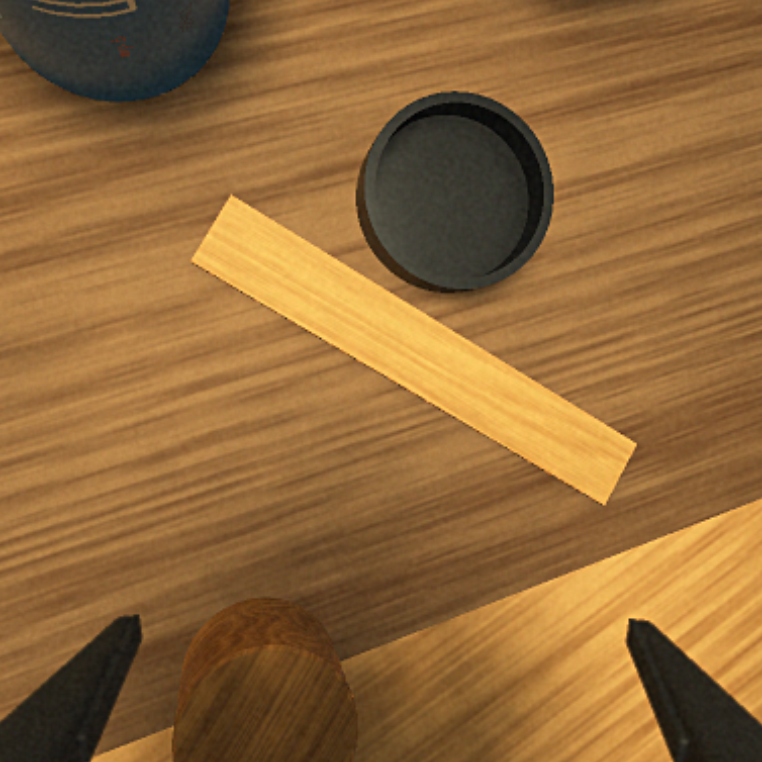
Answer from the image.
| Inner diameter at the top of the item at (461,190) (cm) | 5.9 |
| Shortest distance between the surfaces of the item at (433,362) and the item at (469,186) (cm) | 0.7 |
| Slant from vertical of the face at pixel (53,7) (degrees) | 0 |
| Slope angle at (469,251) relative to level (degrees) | 0 |
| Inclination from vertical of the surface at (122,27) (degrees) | 0 |
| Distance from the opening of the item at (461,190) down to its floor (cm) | 1.4 |
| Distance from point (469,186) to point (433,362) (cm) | 6.3 |
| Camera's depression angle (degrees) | 79 |
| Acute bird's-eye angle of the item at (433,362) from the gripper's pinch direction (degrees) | 30 |
